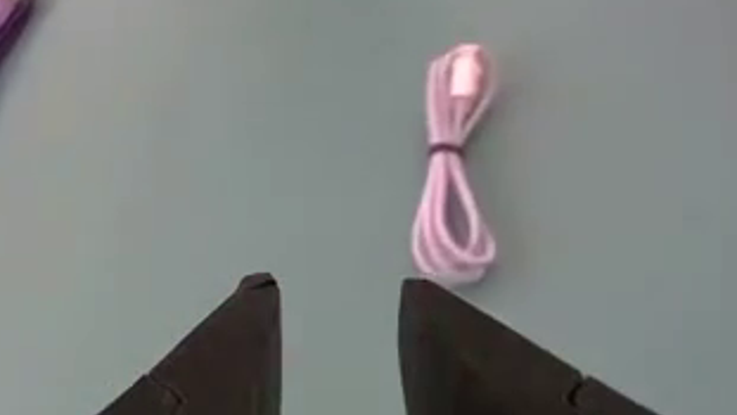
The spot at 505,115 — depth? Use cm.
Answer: Approximately 34.4 cm.
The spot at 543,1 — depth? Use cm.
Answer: Approximately 37.5 cm.
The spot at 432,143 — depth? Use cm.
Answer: Approximately 32.4 cm.
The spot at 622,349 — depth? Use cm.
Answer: Approximately 28.8 cm.
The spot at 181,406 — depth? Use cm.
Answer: Approximately 6.6 cm.
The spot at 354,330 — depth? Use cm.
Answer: Approximately 30.2 cm.
